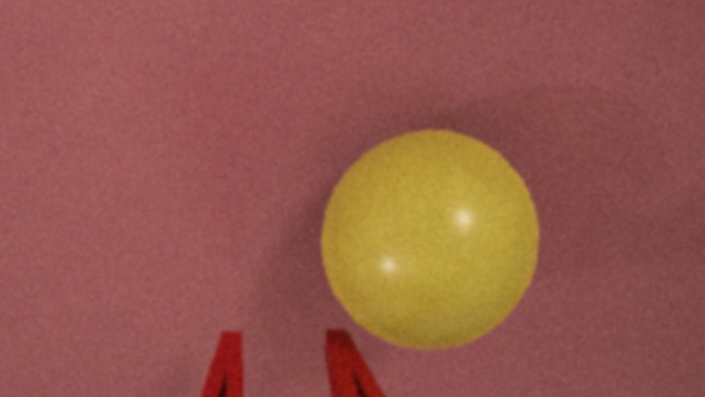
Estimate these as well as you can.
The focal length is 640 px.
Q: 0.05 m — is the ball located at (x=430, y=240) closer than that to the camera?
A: no
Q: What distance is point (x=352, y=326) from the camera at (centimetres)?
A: 16.2
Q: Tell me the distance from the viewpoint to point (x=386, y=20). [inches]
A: 5.0
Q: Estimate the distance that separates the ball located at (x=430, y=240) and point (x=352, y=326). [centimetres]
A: 6.3
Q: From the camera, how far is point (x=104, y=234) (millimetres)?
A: 138
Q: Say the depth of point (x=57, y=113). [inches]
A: 4.8
